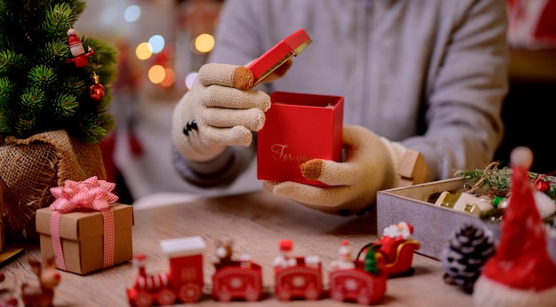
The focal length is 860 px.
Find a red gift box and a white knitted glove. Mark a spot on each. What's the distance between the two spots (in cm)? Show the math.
Red gift box: pixel (298, 135), depth ≈ 94.3 cm
White knitted glove: pixel (347, 175), depth ≈ 95.7 cm
Difference across the image ≈ 7.0 cm
Depth difference = 95.7 − 94.3 = 1.4 cm
Straight-line distance = √(difference across the image² + depth difference²) = √(7.0² + 1.4²) = 7.1 cm
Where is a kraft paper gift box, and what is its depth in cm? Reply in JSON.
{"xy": [86, 237], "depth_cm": 84.8}
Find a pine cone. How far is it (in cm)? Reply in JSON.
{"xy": [466, 255], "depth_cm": 79.5}
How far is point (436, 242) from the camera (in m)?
0.880
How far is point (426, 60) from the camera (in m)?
1.281
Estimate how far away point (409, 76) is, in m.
1.276
